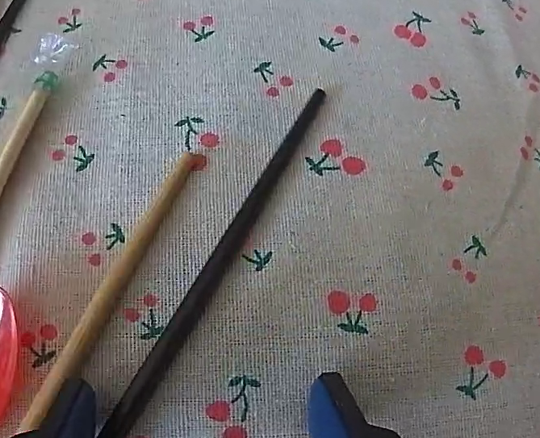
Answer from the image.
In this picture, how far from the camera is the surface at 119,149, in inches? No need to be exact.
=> It's roughly 6 in from the lens.
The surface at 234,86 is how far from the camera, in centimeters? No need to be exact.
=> Its depth is about 15 cm.
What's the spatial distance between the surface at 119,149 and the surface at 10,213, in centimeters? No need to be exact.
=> Close to 4 cm.
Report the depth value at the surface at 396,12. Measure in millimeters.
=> 171 mm.
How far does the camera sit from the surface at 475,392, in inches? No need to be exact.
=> About 5 in from the camera.
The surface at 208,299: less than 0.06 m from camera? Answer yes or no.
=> No
